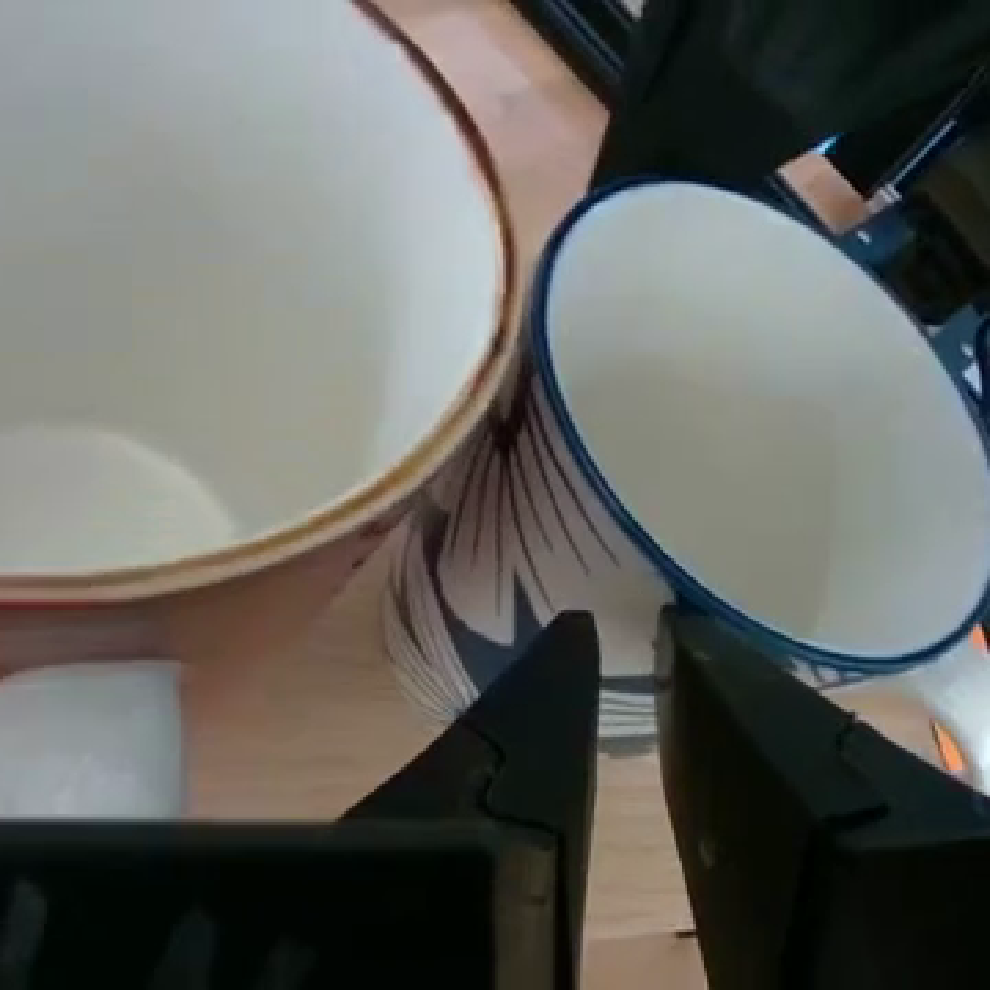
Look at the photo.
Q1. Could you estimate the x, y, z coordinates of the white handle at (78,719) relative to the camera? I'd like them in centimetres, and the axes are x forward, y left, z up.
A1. (7.7, 4.0, -1.9)

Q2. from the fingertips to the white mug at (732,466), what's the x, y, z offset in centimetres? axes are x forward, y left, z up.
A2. (5.1, -2.5, 2.6)

